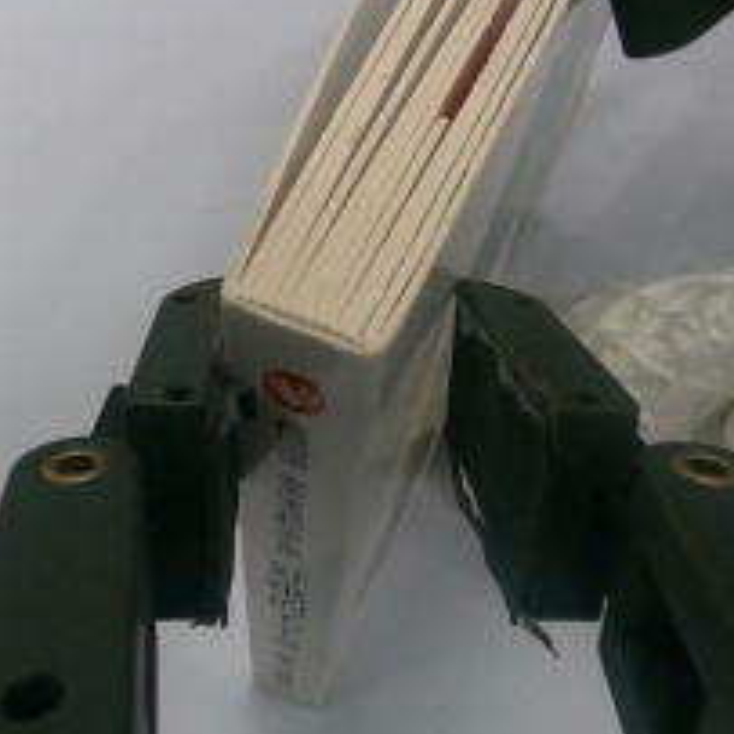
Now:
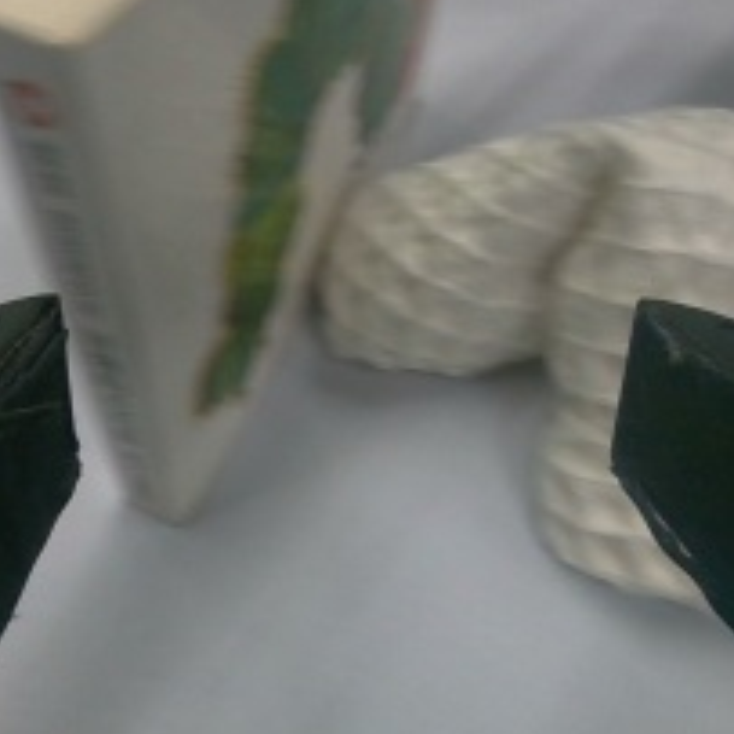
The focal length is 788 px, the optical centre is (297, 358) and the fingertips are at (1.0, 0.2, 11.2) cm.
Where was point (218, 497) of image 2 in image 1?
[347, 681]
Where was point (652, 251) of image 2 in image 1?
out of view
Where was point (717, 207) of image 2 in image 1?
out of view
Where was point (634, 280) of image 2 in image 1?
out of view
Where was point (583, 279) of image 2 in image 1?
out of view
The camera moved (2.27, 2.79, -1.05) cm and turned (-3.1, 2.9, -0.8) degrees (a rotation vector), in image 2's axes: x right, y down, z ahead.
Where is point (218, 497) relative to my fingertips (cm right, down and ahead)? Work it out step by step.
Match in image 1: (347, 681)
Lens distortion: small
Without the rotation = (347, 681) rotated by (3.1, -2.9, 0.8) degrees = (302, 632)
Parallax in y = 632 - 497 = 135 px
Pixels from centre = 632 - 358 = 274 px
Depth = (focal length × move down - pixels from centre × move ahead) / parallax = (788 × 2.79 - 274 × (-1.05)) / 135 = (2198.52 - (-287.7)) / 135 = 2486.22 / 135 = 18.4 cm
Right of the camera = (x - centre x) × depth / focal length = (218 - 297) × 18.4 / 788 = -1.8 cm
Down from the camera = (y - centre y) × depth / focal length = (497 - 358) × 18.4 / 788 = 3.2 cm
From the fingertips = (right, down, depth) - fingertips = (-1.8, 3.2, 18.4) - (1.0, 0.2, 11.2) = (-2.8, 3.0, 7.2) cm
Is that point where the fingertips would close? no
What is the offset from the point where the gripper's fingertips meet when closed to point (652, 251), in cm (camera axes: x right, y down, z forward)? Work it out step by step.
Match in image 1: out of view, so can't triangulate
Depth by eye ≈ 15.9 cm
Right of the camera = (x - centre x) × depth / focal length = (652 - 297) × 15.9 / 788 = 7.2 cm
Down from the camera = (y - centre y) × depth / focal length = (251 - 358) × 15.9 / 788 = -2.2 cm
From the fingertips = (right, down, depth) - fingertips = (7.2, -2.2, 15.9) - (1.0, 0.2, 11.2) = (6.2, -2.4, 4.7) cm
Is that point where the fingertips would close? no
